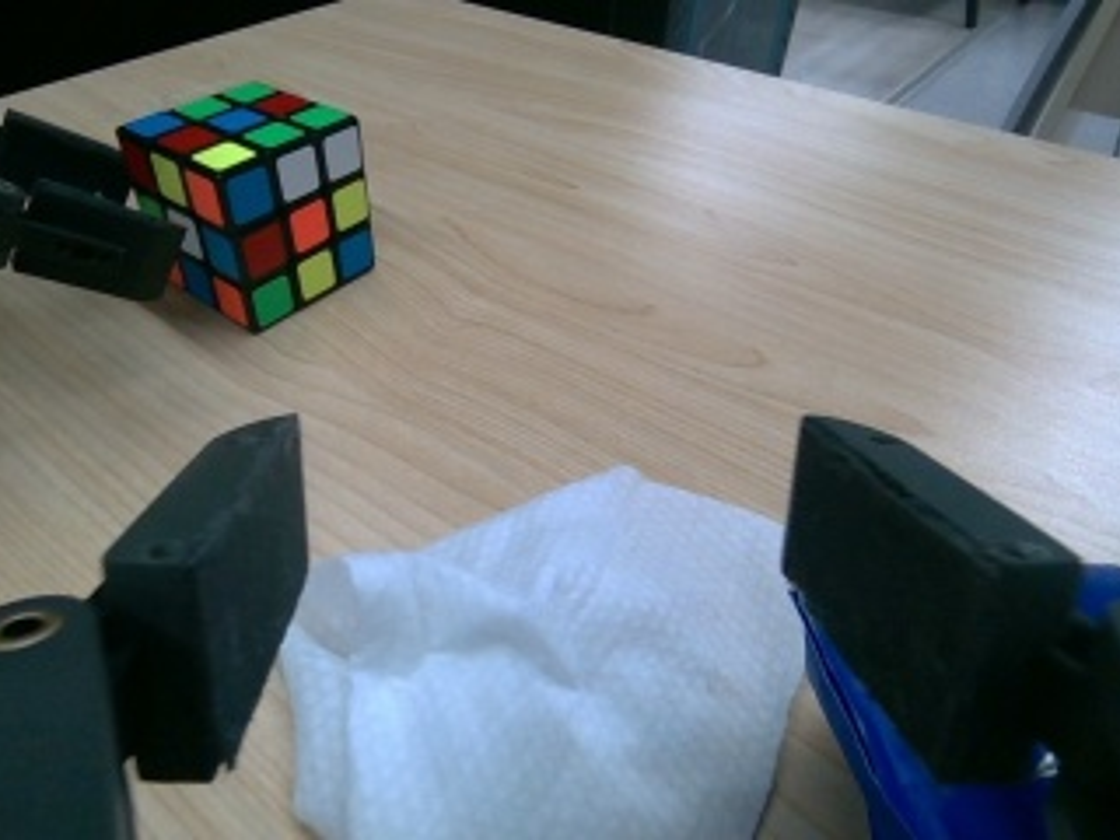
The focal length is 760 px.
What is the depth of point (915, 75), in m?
2.25
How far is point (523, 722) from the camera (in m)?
0.15
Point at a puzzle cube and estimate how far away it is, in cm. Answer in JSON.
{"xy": [243, 159], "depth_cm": 22.2}
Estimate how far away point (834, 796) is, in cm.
14.4
